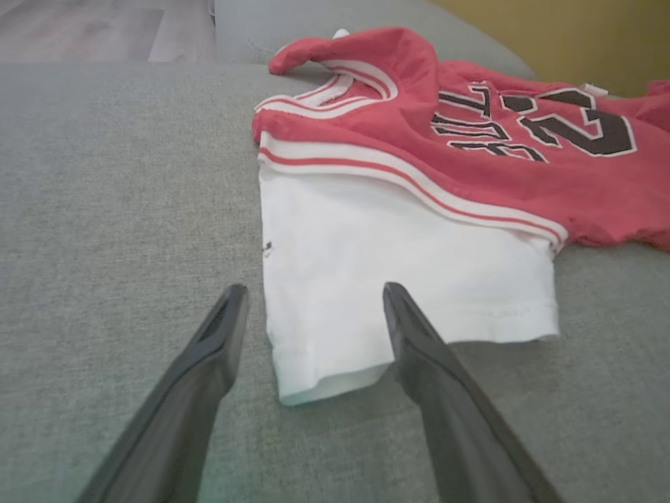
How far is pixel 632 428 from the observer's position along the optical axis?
0.433 ft

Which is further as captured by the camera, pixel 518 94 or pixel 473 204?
pixel 518 94

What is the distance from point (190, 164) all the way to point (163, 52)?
4.979 feet

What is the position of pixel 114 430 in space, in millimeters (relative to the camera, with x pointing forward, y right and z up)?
(93, -65, -53)

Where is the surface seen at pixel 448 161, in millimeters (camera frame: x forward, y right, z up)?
(198, 64, 51)

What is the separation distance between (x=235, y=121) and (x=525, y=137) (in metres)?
0.208

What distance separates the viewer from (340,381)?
4.42 inches

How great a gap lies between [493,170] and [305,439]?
0.572 feet

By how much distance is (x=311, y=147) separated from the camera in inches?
7.02

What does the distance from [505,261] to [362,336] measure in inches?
2.86

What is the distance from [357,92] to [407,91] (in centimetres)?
4.7

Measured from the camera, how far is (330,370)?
0.364ft

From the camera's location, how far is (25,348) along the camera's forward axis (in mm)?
101

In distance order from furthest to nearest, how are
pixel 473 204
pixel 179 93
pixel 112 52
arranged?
pixel 112 52 → pixel 179 93 → pixel 473 204

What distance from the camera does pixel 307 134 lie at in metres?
0.179

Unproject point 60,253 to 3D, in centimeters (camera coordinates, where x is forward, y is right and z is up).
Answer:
(12.6, -10.8, -0.1)

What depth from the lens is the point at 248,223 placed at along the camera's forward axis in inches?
6.12

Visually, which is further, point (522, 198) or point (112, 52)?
point (112, 52)

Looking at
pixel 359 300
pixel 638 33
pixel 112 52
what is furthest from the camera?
pixel 112 52

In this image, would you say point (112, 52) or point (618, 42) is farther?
point (112, 52)

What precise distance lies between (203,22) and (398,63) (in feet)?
6.190

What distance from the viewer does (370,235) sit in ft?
0.524

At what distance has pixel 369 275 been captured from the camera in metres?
0.143
